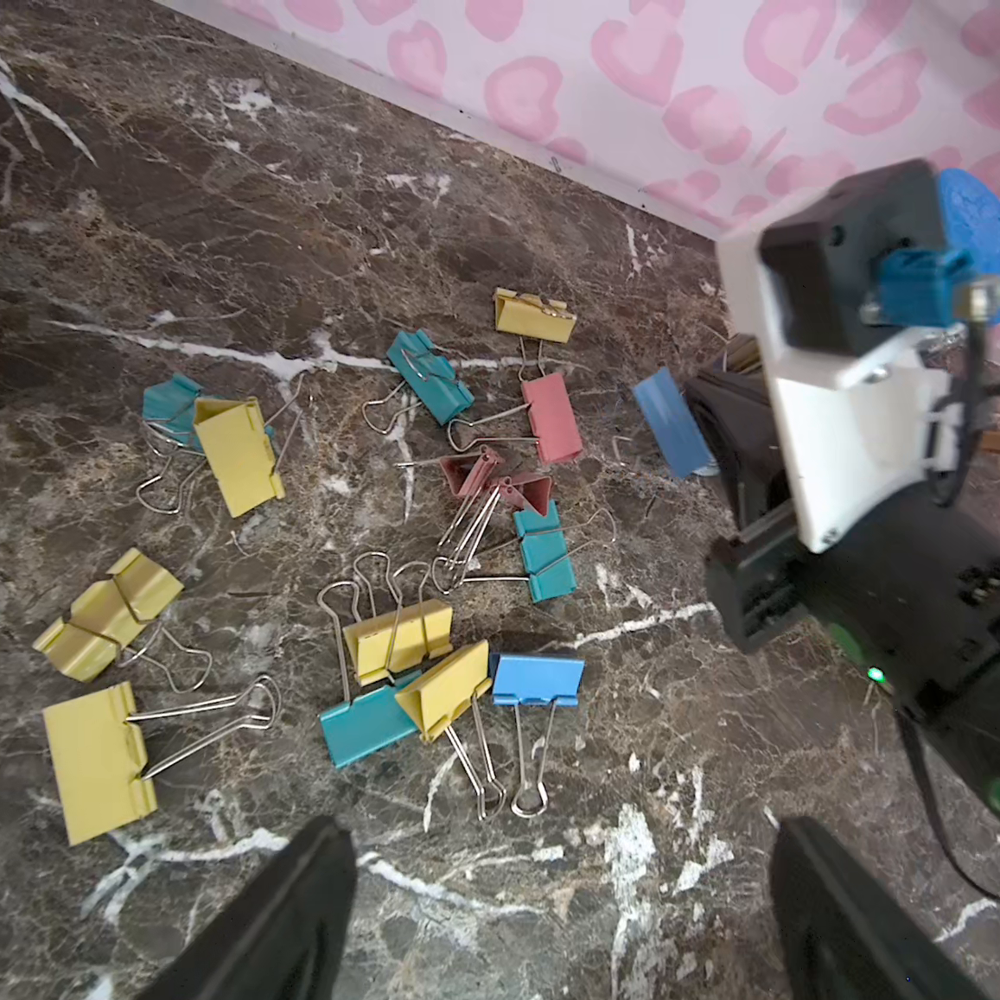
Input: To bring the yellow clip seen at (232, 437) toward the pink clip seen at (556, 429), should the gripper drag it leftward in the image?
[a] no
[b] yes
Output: a
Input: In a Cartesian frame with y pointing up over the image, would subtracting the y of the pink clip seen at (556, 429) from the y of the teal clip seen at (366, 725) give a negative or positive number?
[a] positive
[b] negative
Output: b
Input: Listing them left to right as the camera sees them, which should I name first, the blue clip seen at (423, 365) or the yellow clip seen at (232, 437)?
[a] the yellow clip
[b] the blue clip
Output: a
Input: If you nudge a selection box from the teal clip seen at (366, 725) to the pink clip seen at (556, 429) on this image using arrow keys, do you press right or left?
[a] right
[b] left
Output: a
